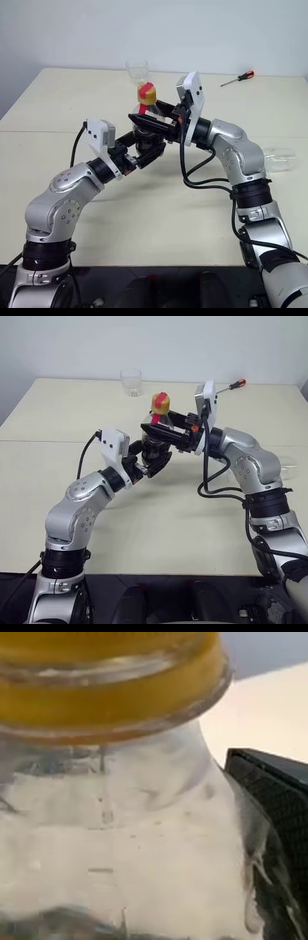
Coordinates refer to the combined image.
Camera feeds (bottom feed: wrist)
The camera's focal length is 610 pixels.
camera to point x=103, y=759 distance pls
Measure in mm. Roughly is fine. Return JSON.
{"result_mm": 69}
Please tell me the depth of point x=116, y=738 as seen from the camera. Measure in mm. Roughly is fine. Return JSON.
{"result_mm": 66}
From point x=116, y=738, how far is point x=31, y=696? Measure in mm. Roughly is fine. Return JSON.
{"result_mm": 10}
